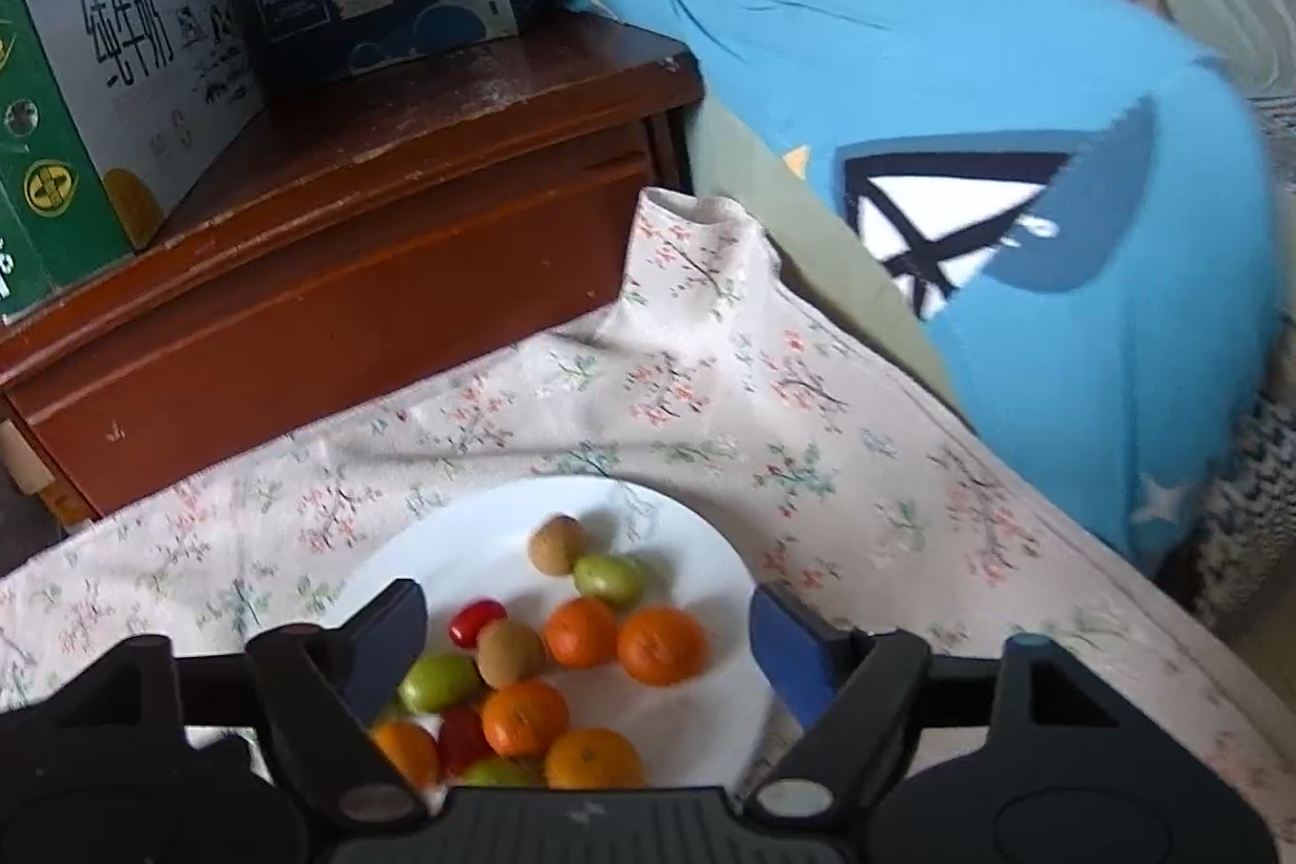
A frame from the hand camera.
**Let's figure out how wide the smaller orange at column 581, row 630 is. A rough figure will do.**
3 centimetres

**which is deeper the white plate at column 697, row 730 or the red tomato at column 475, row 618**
The red tomato

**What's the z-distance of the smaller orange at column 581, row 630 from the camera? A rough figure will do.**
27 centimetres

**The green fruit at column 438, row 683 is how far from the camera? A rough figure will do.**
27 centimetres

